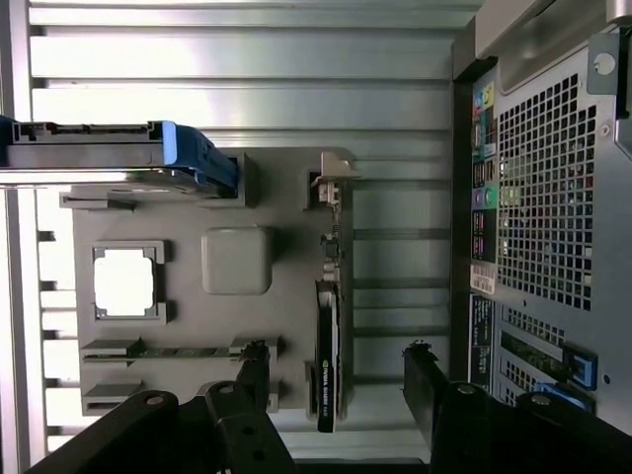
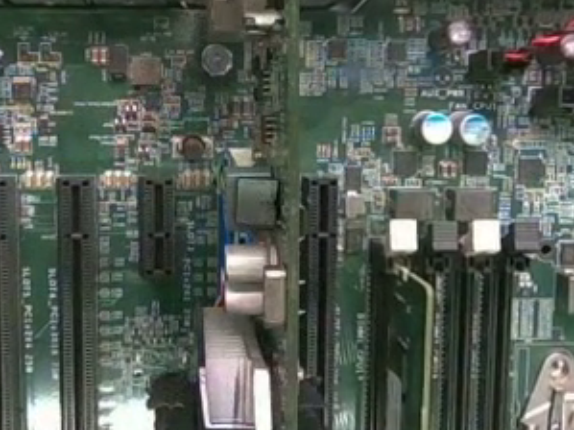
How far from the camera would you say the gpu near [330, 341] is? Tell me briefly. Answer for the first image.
Roughly 23.4 cm from the viewpoint.
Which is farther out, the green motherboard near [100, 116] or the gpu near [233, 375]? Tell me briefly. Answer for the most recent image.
I'd go with the green motherboard.
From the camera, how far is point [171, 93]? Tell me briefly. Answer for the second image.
Close to 19.1 cm.
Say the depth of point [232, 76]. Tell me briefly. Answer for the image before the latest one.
That's 30.4 cm.
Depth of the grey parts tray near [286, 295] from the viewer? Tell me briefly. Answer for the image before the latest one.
I'd estimate 30.9 cm.
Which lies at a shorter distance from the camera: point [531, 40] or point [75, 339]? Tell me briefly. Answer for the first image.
Point [531, 40], I think.
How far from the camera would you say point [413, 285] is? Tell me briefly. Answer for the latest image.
That's 17.9 cm.
